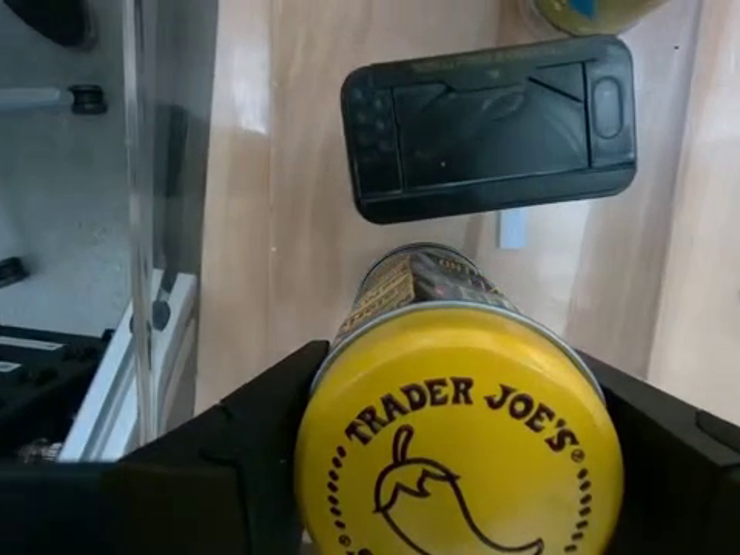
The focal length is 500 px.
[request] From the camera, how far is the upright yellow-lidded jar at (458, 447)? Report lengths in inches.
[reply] about 2.7 inches
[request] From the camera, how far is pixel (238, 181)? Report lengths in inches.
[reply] about 7.3 inches
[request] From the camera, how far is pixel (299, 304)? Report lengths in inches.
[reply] about 7.6 inches
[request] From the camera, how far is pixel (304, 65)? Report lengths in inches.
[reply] about 7.0 inches
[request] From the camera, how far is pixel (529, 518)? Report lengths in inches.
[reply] about 2.7 inches
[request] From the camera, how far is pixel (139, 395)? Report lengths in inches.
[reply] about 6.7 inches
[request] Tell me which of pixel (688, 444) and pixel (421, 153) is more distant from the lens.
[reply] pixel (421, 153)
